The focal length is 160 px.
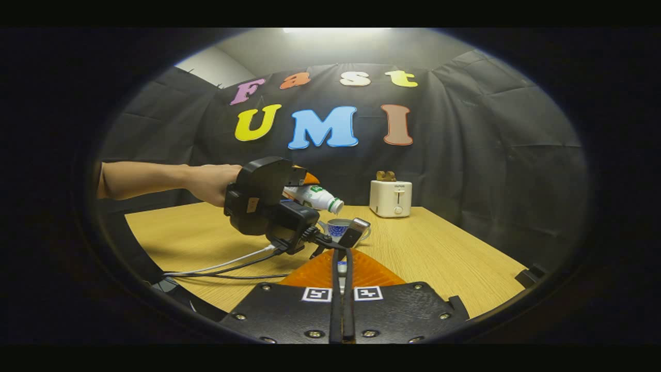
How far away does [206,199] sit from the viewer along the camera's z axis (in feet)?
0.59

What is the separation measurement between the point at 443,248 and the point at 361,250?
20.6cm

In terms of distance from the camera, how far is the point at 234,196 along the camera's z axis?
0.499 feet

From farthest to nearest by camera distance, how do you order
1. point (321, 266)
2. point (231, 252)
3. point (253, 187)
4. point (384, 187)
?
point (384, 187), point (231, 252), point (253, 187), point (321, 266)

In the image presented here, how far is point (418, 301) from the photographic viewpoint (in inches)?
1.91

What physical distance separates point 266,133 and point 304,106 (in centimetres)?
27.6

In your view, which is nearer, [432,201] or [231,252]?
[231,252]

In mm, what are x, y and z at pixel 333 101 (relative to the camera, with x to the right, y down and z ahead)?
(16, -604, 690)

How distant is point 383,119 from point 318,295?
86.1 cm

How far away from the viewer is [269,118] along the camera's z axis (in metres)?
0.73

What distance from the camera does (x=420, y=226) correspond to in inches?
17.81

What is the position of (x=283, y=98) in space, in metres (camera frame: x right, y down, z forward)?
(-0.281, -0.672, 0.705)

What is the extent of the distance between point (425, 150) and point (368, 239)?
25.69 inches

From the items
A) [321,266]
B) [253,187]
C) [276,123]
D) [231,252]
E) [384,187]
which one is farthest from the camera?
[276,123]

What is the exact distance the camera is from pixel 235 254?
0.849 feet

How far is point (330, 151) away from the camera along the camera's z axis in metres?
0.75

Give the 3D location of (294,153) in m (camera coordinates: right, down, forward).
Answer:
(-0.186, -0.260, 0.761)

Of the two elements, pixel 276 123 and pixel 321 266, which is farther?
pixel 276 123

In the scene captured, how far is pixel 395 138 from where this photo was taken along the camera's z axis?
698 mm

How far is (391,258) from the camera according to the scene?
0.891 ft

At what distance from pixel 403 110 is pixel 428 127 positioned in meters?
0.18

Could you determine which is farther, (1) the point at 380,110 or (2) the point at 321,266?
(1) the point at 380,110

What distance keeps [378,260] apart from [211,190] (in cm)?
32.1
